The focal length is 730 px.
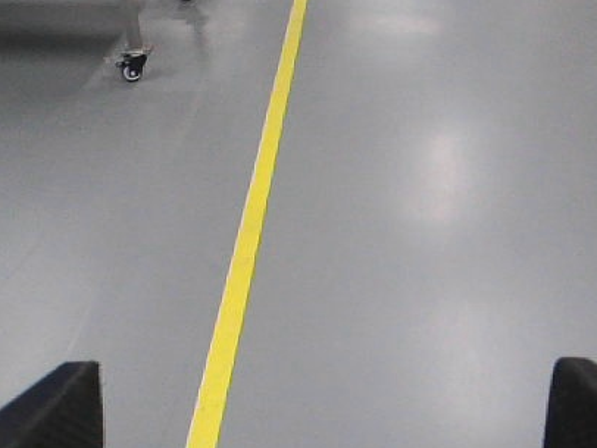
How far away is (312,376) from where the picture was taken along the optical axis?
141.4 centimetres

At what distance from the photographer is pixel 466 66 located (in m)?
2.467

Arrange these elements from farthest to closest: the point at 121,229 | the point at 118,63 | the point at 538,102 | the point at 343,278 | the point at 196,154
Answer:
1. the point at 118,63
2. the point at 538,102
3. the point at 196,154
4. the point at 121,229
5. the point at 343,278

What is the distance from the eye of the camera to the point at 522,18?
2.782 m

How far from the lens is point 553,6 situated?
2.865 meters

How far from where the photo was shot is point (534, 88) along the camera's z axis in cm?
232.5

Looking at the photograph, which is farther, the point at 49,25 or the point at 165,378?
the point at 49,25

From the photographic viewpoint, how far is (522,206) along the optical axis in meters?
1.823

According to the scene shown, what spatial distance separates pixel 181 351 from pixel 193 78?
4.089 ft

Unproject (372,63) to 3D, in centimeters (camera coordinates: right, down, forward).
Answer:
(25.8, -55.5, 251.6)

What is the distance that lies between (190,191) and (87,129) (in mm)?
489

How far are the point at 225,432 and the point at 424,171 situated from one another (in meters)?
0.959

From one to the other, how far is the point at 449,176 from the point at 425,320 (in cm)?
55.8

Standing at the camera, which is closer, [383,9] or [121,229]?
[121,229]

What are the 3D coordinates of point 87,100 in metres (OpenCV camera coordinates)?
(-0.676, -0.397, 2.377)

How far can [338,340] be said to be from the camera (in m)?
1.488

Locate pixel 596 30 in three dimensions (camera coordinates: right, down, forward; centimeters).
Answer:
(110.1, -71.8, 267.3)

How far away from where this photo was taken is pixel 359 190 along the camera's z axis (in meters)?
1.912

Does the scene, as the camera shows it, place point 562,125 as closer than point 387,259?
No

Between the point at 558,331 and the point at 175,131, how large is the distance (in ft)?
4.109

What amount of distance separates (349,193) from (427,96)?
59.0cm

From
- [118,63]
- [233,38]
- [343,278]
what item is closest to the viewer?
[343,278]

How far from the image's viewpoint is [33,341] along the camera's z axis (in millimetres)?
1528
